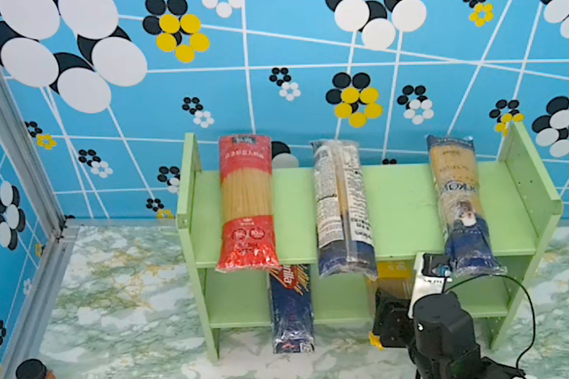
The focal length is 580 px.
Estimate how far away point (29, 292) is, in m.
1.174
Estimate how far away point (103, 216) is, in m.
1.263
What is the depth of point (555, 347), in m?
1.033
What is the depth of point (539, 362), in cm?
101.6
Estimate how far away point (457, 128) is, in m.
1.086
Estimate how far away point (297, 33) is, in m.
0.953
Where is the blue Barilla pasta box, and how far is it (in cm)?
(292, 311), 88.0 cm
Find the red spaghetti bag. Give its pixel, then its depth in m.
(247, 232), 0.777 m
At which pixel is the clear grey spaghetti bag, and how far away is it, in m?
(344, 236), 0.785 m
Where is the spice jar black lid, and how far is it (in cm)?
(31, 372), 89.7 cm
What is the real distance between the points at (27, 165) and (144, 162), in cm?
22.1
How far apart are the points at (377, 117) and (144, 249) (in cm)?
53.2
